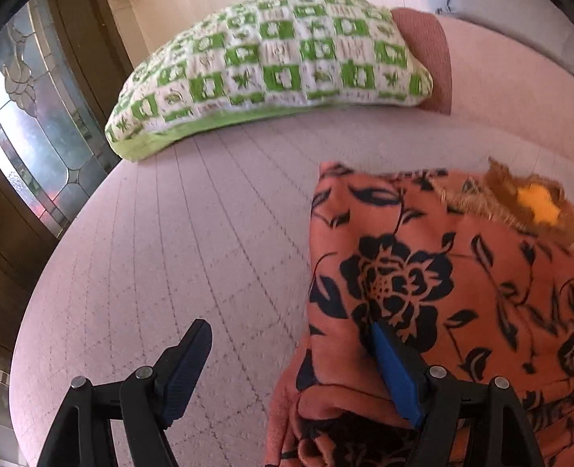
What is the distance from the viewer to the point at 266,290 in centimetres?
15.8

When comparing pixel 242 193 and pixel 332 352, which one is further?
pixel 242 193

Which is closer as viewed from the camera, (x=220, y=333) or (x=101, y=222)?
(x=220, y=333)

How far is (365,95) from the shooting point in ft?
0.909

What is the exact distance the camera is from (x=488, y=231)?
5.11 inches

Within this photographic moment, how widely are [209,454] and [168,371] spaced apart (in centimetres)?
7.8

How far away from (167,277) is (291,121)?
0.854 feet

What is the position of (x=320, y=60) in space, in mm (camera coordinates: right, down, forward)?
(40, -216, 248)

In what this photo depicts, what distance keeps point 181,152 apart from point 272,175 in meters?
0.177

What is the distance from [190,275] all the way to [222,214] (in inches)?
2.56

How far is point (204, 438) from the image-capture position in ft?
0.317

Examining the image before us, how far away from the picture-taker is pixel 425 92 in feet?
0.869

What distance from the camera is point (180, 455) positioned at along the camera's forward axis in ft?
0.291

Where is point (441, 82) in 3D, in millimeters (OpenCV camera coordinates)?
(270, -277, 313)

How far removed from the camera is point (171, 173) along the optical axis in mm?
296

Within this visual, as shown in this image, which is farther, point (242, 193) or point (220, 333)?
point (242, 193)

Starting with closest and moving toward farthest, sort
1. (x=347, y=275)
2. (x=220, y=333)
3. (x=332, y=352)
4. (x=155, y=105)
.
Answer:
(x=332, y=352) → (x=347, y=275) → (x=220, y=333) → (x=155, y=105)

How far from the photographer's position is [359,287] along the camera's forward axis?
0.386 ft

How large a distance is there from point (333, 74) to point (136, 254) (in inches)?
11.89

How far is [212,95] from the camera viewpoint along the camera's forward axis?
0.875 feet

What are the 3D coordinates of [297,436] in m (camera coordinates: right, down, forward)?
(0.005, 0.091, 0.083)

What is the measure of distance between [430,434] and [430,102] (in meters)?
0.476

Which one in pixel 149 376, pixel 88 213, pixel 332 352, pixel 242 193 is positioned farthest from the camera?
pixel 88 213
